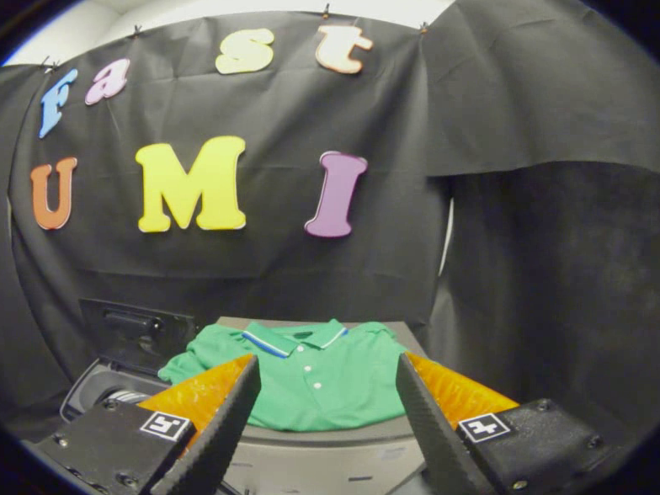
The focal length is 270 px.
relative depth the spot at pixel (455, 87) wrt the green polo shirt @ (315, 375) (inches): 10
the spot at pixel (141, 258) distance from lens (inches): 29
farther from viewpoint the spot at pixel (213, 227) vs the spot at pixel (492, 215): spot at pixel (213, 227)
